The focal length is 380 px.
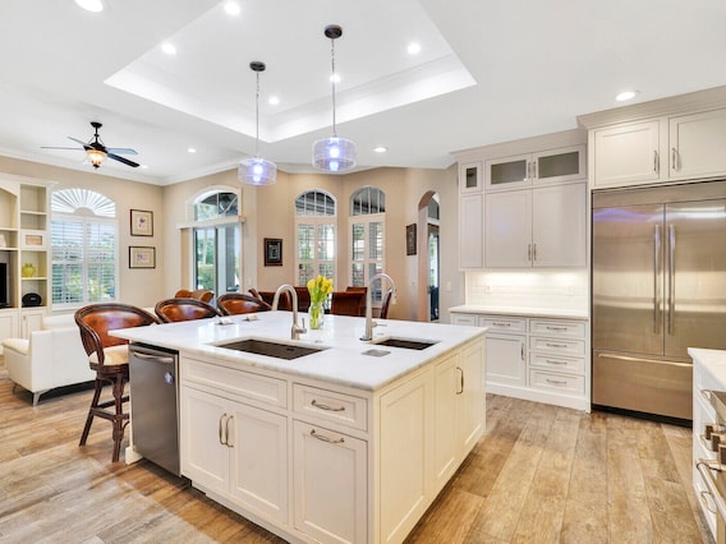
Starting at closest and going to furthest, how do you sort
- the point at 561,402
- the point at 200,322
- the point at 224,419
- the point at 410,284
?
the point at 224,419
the point at 200,322
the point at 561,402
the point at 410,284

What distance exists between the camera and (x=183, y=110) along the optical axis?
3.66 metres

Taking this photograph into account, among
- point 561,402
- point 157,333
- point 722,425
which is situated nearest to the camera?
point 722,425

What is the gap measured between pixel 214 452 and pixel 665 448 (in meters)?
3.22

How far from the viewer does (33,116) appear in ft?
15.2

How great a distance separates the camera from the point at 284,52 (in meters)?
3.16

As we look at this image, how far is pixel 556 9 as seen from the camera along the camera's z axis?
2.15 m

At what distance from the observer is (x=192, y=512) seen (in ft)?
6.77

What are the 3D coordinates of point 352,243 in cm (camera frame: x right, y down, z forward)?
(-23, -57, 758)

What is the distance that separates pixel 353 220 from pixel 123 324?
512cm

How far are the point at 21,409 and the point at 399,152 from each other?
483cm

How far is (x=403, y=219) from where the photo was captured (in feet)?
22.9

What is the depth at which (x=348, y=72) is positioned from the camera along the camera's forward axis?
11.3 ft

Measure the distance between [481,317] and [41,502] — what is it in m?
3.85

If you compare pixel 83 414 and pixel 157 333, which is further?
pixel 83 414

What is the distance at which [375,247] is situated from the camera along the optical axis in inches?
288

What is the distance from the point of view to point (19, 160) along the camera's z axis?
20.2 ft

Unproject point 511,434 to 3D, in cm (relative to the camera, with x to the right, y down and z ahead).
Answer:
(121, 133, 316)

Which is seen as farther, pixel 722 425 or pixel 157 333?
pixel 157 333

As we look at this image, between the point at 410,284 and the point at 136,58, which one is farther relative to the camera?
the point at 410,284

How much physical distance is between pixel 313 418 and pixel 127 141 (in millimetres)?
5823

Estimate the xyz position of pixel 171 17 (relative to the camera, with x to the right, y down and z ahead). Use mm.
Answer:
(-1165, -1551, 2272)

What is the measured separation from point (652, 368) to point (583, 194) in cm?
172
